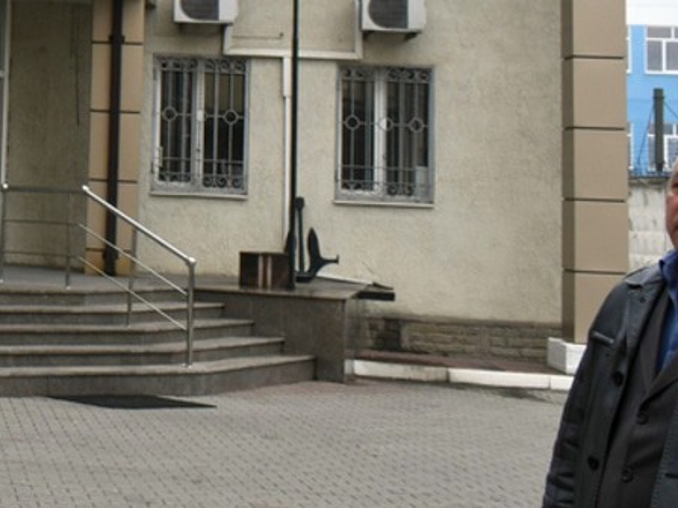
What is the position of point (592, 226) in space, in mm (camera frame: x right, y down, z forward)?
(2705, -299, 12785)

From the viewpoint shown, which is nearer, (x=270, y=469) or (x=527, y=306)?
(x=270, y=469)

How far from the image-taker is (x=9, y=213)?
46.5ft

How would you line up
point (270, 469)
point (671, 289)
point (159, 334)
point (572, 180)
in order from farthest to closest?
point (572, 180) → point (159, 334) → point (270, 469) → point (671, 289)

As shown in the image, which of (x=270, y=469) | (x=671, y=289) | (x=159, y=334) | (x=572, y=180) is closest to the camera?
(x=671, y=289)

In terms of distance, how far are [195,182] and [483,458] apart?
6.89m

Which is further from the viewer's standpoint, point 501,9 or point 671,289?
point 501,9

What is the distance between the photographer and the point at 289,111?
14.1 m

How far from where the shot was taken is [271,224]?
14.1m

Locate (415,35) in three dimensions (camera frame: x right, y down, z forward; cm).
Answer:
(90, -258, 1413)

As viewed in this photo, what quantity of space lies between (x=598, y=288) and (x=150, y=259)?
5183mm

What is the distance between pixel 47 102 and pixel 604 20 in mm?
6445

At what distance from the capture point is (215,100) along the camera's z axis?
1431 centimetres

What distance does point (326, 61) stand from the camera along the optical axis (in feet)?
46.4

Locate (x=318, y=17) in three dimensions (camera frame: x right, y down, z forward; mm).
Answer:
(-242, -2804, 14205)

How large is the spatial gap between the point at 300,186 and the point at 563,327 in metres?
3.47

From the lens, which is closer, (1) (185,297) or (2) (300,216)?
(1) (185,297)

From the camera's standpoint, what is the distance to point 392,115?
14.3 m

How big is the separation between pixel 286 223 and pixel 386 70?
2.18 m

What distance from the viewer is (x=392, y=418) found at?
32.4 ft

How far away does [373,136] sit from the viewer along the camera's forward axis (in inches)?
564

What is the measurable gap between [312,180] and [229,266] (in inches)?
55.6

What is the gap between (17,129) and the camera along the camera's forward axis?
14076 millimetres
